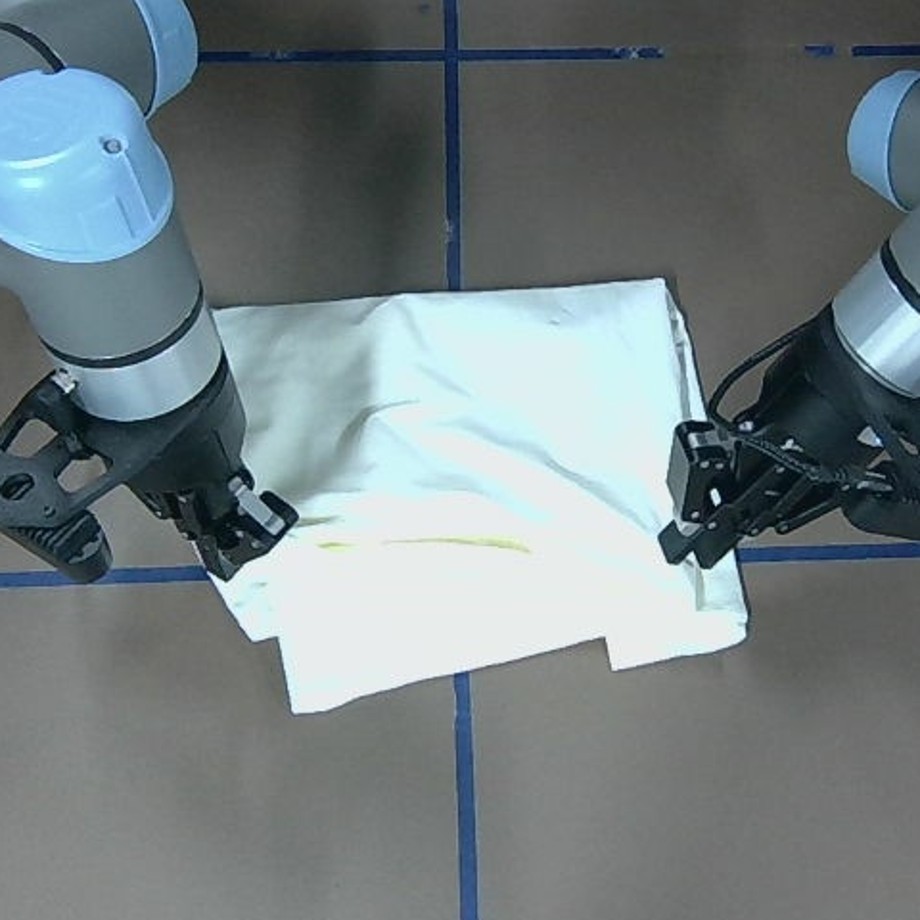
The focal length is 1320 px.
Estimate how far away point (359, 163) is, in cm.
95.6
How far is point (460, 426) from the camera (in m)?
0.85
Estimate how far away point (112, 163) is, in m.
0.52
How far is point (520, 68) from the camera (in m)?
1.00
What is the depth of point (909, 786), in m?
0.79
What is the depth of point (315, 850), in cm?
75.9
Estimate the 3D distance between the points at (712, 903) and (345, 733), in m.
0.23
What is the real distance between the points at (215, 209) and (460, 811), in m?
0.45
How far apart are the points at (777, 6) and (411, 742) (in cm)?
62.0
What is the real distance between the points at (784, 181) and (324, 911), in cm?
58.1
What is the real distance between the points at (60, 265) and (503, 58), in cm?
53.7
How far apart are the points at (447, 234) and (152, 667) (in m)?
0.35
